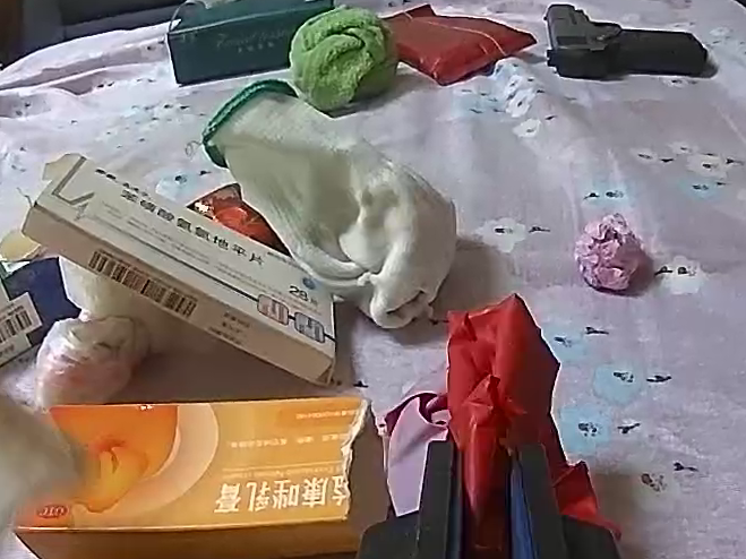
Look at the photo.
Q: Tap the white glove on its left side, camera view. Does the white glove end up farther or closer, relative to the pink paper ball?
A: Closer
Q: Taking x as the pixel column, increasing rightward, which object would argmax over x return: the white glove or the pink paper ball?
A: The pink paper ball
Q: Suppose someone pokes the long white box near (182, 260) so it slides left in the picture; does it go toward the centre or away from the centre of the frame?
A: Away from the centre
